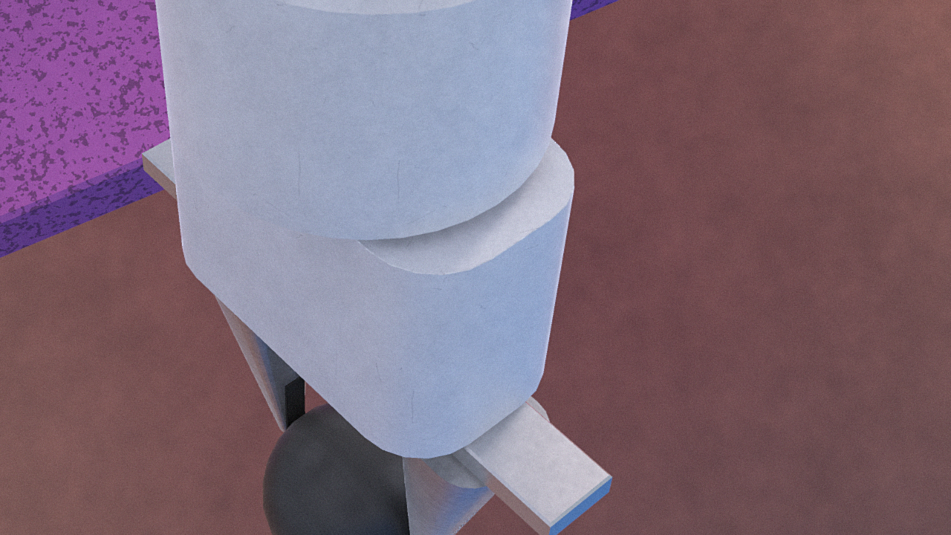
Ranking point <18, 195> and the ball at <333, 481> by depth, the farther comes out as point <18, 195>.
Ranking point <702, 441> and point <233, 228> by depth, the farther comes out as point <702, 441>.
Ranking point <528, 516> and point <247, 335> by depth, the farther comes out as point <247, 335>.
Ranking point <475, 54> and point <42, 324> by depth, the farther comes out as point <42, 324>.
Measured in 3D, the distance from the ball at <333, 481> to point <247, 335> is 37 mm.
